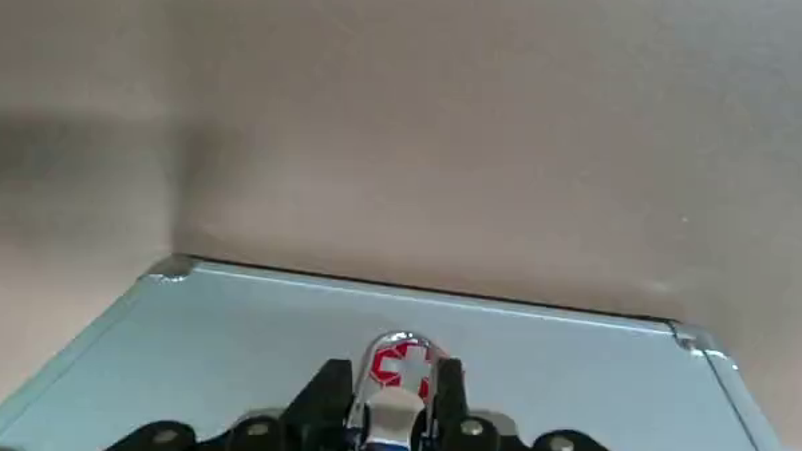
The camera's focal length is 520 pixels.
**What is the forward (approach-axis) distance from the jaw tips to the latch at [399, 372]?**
1.6 cm

